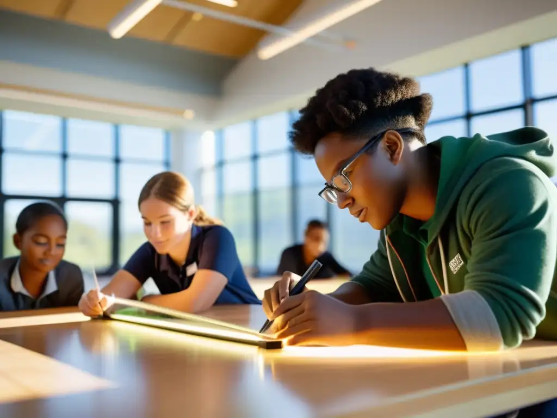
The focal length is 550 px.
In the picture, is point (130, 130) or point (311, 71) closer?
point (311, 71)

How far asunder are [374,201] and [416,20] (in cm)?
606

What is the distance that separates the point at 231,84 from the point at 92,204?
3.25 metres

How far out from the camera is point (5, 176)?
29.2ft

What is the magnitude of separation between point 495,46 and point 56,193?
23.3ft

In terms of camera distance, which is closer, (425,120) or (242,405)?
(242,405)

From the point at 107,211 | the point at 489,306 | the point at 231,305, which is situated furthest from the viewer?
the point at 107,211

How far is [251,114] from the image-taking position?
32.0ft

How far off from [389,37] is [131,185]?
5483 millimetres

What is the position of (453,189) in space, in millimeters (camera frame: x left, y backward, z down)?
(-321, -1014, -36)

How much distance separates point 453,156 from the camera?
3.46 ft

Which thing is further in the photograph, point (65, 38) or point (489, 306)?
point (65, 38)

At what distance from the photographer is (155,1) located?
4.80 metres

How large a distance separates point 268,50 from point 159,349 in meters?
5.53

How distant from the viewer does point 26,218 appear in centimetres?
246

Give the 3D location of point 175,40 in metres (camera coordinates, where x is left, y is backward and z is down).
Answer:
(1.54, -8.25, -2.52)

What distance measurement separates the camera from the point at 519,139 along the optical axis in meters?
1.11

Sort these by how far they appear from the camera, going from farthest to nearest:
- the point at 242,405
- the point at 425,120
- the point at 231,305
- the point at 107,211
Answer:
the point at 107,211
the point at 231,305
the point at 425,120
the point at 242,405

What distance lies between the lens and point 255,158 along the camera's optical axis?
984 cm

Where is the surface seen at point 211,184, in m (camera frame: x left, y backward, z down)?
(1.33, -11.01, -0.48)

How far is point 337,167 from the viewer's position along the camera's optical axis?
1078 millimetres

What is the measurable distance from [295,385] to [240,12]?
741cm

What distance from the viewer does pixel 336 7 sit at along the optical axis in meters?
4.89
